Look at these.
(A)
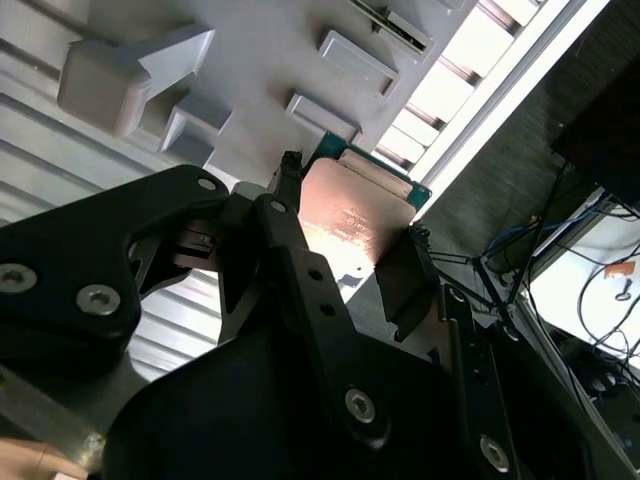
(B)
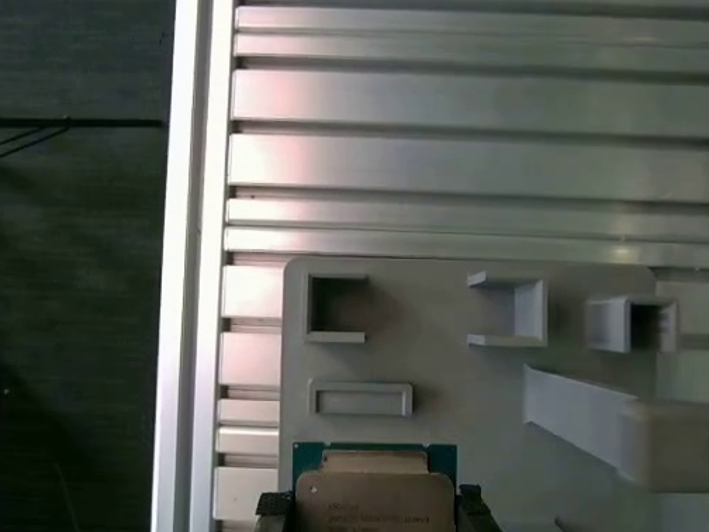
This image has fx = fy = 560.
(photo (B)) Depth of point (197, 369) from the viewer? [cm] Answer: 32.8
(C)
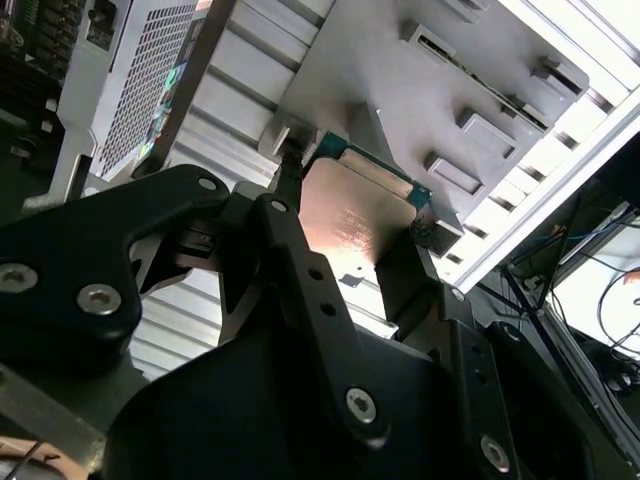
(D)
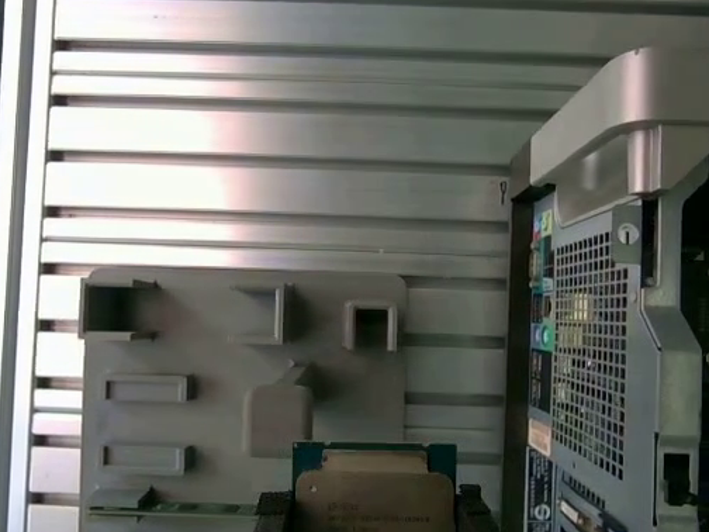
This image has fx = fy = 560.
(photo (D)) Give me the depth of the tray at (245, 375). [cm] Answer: 37.2
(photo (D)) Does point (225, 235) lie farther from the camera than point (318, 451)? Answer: Yes.
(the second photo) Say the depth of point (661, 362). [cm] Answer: 33.1
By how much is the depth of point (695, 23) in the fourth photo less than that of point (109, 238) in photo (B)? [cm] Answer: 79.1
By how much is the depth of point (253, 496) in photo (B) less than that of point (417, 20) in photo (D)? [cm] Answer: 8.2
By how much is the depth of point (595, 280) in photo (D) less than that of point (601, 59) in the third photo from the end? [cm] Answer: 7.0
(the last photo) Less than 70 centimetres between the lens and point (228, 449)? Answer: Yes.
